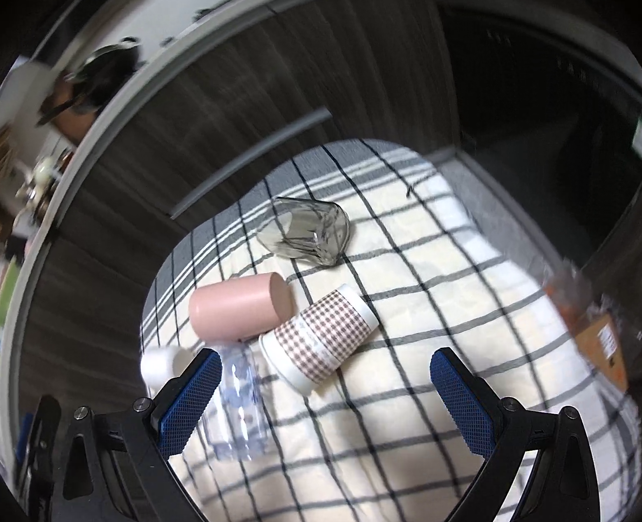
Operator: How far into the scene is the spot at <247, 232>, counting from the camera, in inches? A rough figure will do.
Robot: 15 in.
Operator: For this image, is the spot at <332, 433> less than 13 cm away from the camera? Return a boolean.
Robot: False
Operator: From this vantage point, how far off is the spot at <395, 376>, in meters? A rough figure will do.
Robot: 0.21 m.
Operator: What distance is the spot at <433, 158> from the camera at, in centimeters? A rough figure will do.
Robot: 84 cm.
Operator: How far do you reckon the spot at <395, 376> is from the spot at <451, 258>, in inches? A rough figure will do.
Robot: 5 in.
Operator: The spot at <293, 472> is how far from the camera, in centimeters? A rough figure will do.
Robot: 19 cm.
